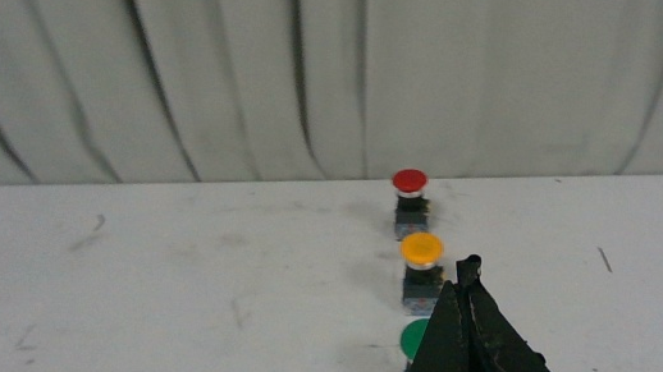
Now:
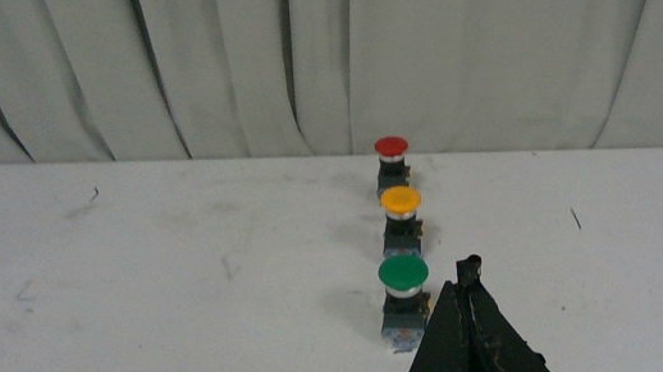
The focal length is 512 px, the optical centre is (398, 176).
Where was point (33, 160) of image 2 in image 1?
[36, 181]
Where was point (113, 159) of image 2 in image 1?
[118, 181]
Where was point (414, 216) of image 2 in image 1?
[435, 266]
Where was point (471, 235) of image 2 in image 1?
[494, 277]
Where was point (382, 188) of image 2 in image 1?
[400, 228]
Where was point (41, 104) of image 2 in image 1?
[42, 126]
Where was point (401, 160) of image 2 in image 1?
[419, 196]
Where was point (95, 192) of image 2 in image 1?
[100, 220]
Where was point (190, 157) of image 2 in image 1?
[197, 180]
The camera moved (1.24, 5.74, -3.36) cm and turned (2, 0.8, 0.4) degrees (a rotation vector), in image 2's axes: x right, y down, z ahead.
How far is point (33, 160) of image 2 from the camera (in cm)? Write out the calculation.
In image 1: (36, 181)
Lens distortion: small
With the camera's turn undone = (36, 181) rotated by (-2, -0.8, -0.4) degrees = (25, 202)
Disparity in y = 202 - 160 = 42 px
Pixels from centre = 202 - 176 = 26 px
Depth = (focal length * move down - pixels from centre * move ahead) / disparity = (512 * 5.74 - 26 * (-3.36)) / 42 = (2938.88 - (-87.36)) / 42 = 3026.24 / 42 = 72.1 cm
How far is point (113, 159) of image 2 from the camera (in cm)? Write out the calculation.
In image 1: (118, 181)
Lens distortion: small
With the camera's turn undone = (118, 181) rotated by (-2, -0.8, -0.4) degrees = (108, 201)
Disparity in y = 201 - 159 = 42 px
Pixels from centre = 201 - 176 = 25 px
Depth = (focal length * move down - pixels from centre * move ahead) / disparity = (512 * 5.74 - 25 * (-3.36)) / 42 = (2938.88 - (-84)) / 42 = 3022.88 / 42 = 72.0 cm
